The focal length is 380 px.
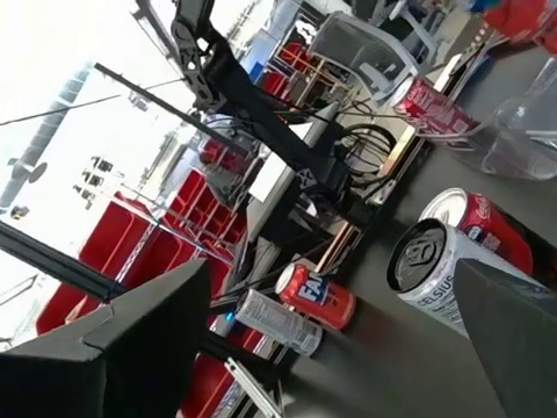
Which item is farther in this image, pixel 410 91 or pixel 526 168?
pixel 410 91

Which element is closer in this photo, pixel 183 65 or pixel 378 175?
pixel 183 65

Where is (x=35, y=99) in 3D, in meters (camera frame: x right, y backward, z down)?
(-1.896, -3.017, -0.857)

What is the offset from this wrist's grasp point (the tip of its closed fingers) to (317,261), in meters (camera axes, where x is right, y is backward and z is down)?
(0.079, -0.799, 0.108)

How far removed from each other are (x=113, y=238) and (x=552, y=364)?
2.739 metres

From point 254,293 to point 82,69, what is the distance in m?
3.304

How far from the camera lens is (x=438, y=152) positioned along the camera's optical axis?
64.9 centimetres

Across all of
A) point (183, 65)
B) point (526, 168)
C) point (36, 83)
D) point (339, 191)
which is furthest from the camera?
point (36, 83)

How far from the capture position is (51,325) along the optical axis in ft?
8.927

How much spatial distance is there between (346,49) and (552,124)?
8.717 feet

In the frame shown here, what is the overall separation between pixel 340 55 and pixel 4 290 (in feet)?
10.311

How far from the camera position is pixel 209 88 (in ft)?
1.865

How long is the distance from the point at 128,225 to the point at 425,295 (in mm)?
2539

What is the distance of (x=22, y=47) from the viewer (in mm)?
2751

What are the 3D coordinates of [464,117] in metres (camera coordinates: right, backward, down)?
(0.294, -0.579, -0.144)

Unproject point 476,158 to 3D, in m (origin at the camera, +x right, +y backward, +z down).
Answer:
(0.284, -0.525, -0.072)

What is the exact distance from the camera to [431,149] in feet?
2.237

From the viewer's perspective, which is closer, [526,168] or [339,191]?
[526,168]

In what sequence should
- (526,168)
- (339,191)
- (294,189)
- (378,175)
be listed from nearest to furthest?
(526,168)
(339,191)
(378,175)
(294,189)

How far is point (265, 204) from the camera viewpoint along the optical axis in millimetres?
1149

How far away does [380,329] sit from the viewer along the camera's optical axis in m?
0.520

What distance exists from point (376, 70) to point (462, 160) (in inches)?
90.65

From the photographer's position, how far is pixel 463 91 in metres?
0.687

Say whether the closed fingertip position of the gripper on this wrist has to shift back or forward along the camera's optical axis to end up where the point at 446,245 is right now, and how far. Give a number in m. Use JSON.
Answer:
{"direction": "forward", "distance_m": 0.108}

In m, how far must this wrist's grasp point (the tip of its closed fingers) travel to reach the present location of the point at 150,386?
0.055

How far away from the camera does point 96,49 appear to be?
3230mm

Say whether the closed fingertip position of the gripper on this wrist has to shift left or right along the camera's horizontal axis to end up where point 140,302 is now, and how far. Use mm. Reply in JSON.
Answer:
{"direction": "left", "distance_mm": 43}
